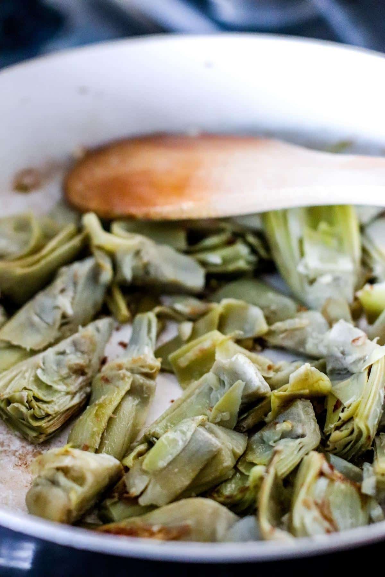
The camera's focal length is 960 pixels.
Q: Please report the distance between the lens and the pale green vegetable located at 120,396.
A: 10.8 inches.
